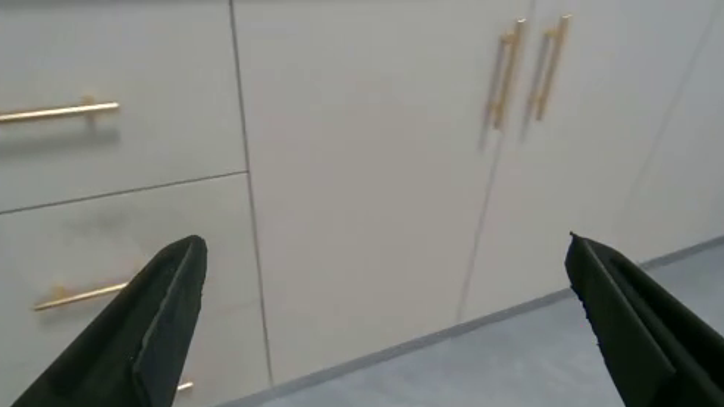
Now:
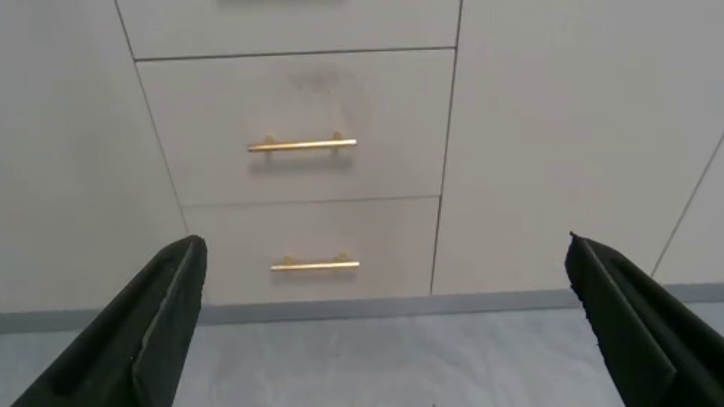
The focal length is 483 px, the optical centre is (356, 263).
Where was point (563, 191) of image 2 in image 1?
[373, 268]
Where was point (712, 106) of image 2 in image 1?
[473, 181]
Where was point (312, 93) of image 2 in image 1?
[102, 235]
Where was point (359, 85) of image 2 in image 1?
[154, 219]
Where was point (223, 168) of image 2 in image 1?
[5, 329]
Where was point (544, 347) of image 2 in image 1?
[386, 402]
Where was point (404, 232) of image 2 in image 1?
[233, 338]
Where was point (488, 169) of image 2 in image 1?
[303, 266]
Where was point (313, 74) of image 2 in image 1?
[99, 217]
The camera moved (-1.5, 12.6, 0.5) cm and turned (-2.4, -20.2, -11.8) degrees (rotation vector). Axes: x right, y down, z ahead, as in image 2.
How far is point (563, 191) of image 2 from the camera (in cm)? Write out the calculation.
Same point in image 1: (373, 268)
Lens distortion: small
Corrected for the turn = (373, 268) rotated by (2.4, 20.2, 11.8) degrees = (553, 270)
Shift in y = 270 - 191 = 79 px
Pixels from centre = 270 - 263 = 7 px
Depth = (focal length * move down - pixels from centre * move ahead) / shift = (483 * 12.6 - 7 * 0.5) / 79 = (6085.8 - 3.5) / 79 = 6082.3 / 79 = 77.0 cm
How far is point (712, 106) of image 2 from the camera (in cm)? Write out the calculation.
Same point in image 1: (473, 181)
Lens distortion: small
Corrected for the turn = (473, 181) rotated by (2.4, 20.2, 11.8) degrees = (701, 194)
Shift in y = 194 - 106 = 88 px
Pixels from centre = 194 - 263 = -69 px
Depth = (focal length * move down - pixels from centre * move ahead) / shift = (483 * 12.6 - (-69) * 0.5) / 88 = (6085.8 - (-34.5)) / 88 = 6120.3 / 88 = 69.5 cm
